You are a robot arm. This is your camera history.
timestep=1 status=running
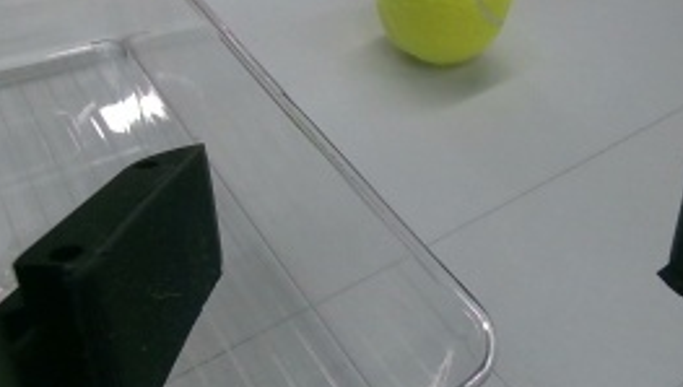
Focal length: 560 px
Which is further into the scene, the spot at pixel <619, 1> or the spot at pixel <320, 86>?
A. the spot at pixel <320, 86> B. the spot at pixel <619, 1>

B

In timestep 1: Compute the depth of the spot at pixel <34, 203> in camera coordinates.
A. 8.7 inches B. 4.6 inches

A

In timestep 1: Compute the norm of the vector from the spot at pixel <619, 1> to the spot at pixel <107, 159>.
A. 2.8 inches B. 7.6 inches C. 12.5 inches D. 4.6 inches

C

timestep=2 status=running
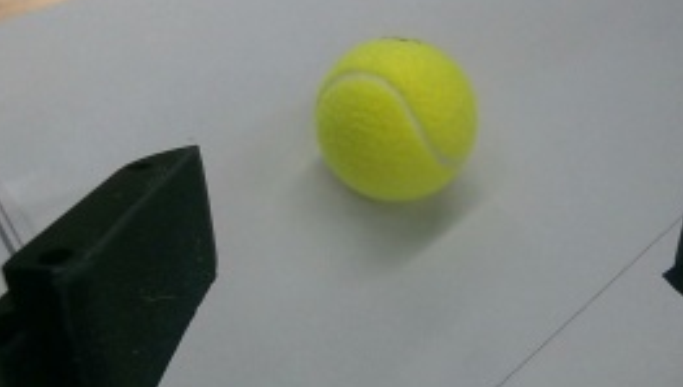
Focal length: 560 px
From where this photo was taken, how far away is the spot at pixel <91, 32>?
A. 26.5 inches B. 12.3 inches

B

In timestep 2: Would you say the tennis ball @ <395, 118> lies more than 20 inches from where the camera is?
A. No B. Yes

A

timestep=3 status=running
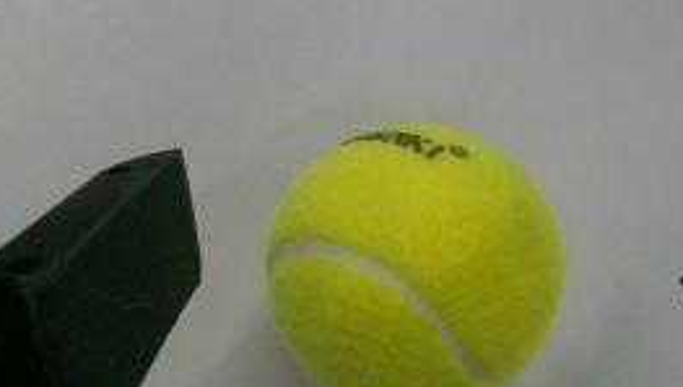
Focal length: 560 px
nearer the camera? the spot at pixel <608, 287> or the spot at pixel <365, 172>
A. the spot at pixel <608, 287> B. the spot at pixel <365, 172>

B

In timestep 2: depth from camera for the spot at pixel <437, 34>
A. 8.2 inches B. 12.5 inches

B

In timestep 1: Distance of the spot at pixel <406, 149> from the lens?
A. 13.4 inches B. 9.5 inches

B

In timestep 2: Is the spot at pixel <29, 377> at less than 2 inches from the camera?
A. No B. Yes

A

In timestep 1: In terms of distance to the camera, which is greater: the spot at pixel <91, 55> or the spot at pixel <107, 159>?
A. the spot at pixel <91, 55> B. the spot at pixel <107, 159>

A

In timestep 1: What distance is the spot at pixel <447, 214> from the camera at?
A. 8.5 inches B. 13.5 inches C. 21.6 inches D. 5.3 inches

A

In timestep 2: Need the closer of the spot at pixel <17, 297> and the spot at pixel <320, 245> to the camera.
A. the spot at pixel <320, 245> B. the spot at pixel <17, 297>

B

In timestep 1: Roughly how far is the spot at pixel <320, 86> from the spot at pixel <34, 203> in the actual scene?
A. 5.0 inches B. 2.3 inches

A

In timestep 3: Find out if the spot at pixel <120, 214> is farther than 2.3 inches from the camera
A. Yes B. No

A

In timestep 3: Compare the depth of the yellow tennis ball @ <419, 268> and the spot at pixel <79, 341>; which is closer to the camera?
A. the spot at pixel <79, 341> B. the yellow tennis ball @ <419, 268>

A

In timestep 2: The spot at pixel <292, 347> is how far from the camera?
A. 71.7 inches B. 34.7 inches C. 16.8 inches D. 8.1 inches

D

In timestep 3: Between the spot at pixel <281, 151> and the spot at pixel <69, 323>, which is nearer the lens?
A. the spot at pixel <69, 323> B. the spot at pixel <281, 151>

A

